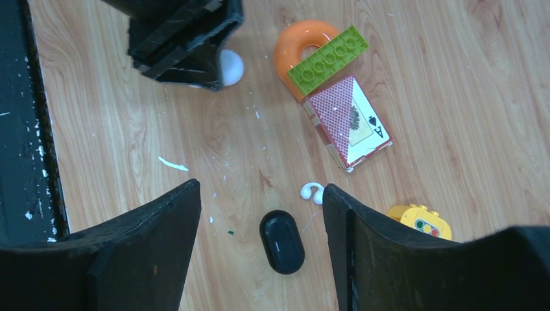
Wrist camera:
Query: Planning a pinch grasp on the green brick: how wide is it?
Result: 3.2 cm
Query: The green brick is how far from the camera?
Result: 31.0 cm
